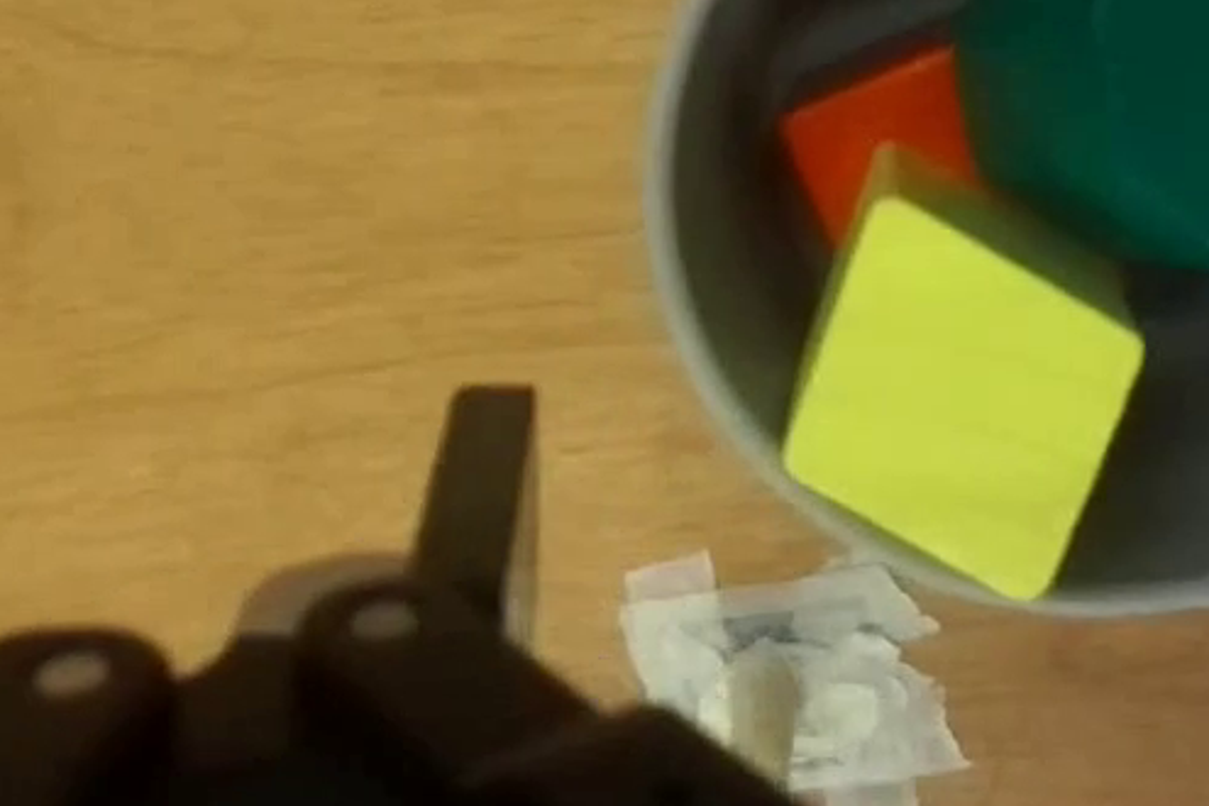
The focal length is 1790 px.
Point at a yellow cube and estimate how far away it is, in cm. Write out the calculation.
Position in the image: (968, 374)
Endpoints: (819, 316), (1110, 437)
Span in pixels = sqrt((1110 - 819)^2 + (437 - 316)^2) = 315 px
True span: about 2.9 cm
Depth = focal length * true span / span in pixels = 1790 * 2.9 / 315 = 16.5 cm
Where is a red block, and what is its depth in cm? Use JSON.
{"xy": [902, 106], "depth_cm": 20.9}
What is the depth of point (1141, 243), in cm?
16.8
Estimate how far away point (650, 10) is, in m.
0.232
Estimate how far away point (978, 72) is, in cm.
19.3
